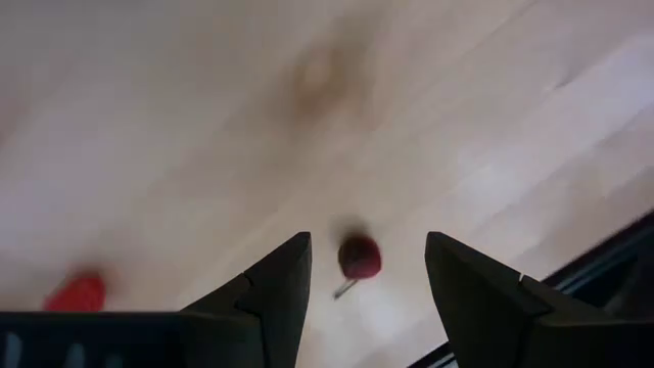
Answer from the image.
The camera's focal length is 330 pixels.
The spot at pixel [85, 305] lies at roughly 15 centimeters from the camera.
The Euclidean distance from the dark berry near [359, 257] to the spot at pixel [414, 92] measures 9 centimeters.
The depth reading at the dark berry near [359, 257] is 17 centimeters.
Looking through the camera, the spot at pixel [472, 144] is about 18 centimeters away.
